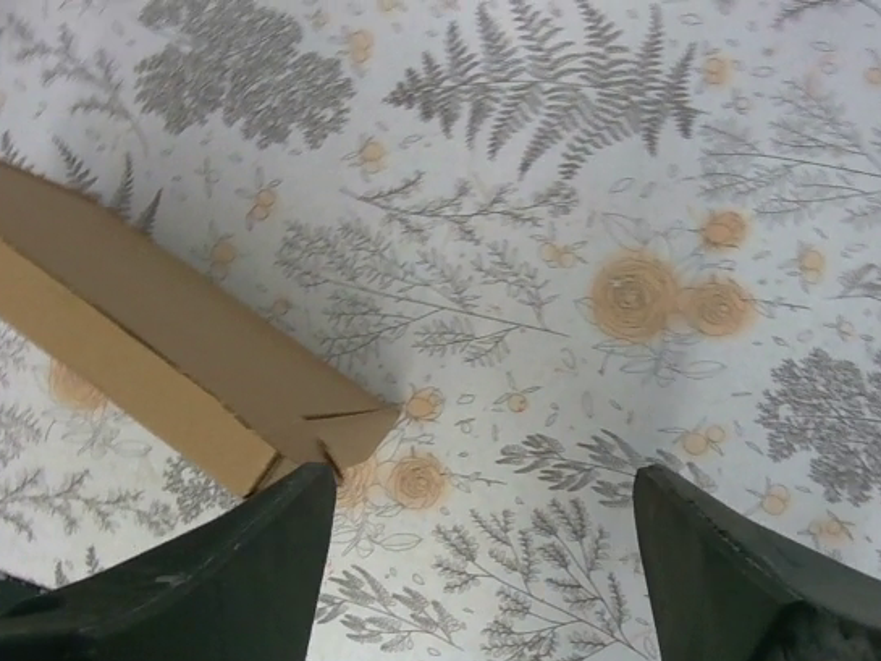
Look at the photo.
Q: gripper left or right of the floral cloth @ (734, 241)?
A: left
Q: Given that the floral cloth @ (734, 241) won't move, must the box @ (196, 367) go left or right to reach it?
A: right
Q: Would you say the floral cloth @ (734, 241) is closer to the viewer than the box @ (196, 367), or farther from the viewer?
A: farther
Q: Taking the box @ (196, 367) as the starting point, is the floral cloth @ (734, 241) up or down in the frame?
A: up
